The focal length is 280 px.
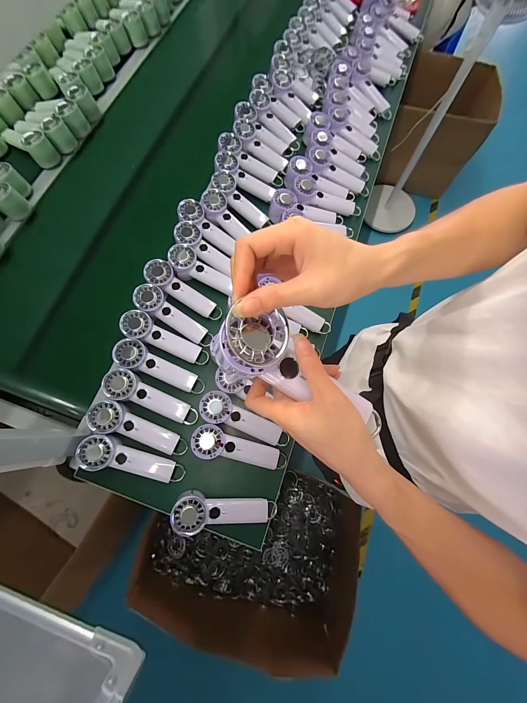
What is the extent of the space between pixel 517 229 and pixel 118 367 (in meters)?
0.63

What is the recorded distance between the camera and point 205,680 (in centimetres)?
118.9

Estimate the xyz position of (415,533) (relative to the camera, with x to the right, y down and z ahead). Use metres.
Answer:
(0.132, 0.158, 0.240)

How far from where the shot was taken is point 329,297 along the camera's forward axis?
215 millimetres

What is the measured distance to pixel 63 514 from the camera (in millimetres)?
1205

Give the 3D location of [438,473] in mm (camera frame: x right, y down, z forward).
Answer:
(185, 128, 293)

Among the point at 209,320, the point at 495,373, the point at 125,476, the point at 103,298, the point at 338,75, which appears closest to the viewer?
the point at 495,373

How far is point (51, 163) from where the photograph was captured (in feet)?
2.54

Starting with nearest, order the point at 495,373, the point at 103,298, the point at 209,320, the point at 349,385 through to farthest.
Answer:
the point at 495,373 < the point at 349,385 < the point at 209,320 < the point at 103,298

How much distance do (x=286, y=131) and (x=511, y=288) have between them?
837mm

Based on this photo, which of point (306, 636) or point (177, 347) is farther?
point (306, 636)

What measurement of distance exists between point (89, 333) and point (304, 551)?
99.9 centimetres

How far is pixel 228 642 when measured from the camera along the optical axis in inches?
28.44

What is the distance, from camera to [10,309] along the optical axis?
690 mm

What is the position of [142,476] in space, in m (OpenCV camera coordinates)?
(-0.237, 0.245, 0.546)

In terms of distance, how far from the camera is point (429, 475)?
1.004ft

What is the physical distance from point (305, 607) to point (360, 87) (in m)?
1.70

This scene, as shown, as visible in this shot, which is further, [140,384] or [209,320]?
[209,320]

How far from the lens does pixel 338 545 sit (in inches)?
39.50

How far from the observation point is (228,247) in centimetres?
70.1

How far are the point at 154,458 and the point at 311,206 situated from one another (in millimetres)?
706

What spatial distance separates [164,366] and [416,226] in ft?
5.99
